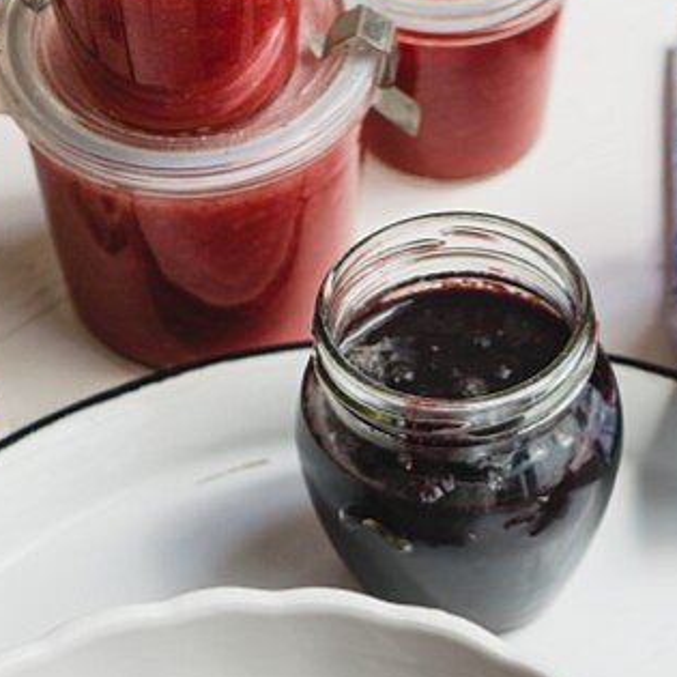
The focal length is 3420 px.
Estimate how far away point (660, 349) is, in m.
0.778
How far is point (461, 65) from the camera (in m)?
0.768
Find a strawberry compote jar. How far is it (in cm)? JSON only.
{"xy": [198, 192], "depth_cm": 71.7}
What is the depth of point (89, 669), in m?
0.686
